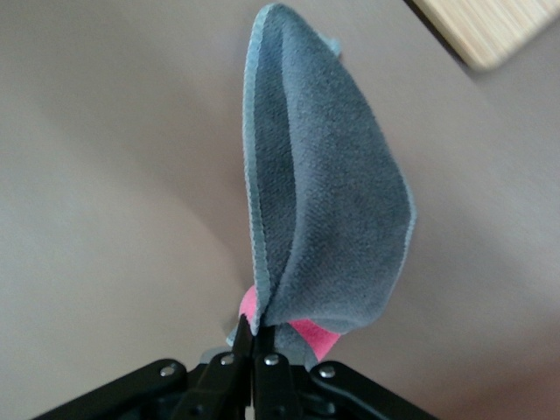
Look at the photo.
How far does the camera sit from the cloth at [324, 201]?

15.3 centimetres

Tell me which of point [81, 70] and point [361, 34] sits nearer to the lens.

point [361, 34]

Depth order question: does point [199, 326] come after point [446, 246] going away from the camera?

yes

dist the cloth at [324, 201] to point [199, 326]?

16.7 centimetres

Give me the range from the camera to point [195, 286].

24.8 centimetres

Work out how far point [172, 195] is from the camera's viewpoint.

22.4 centimetres

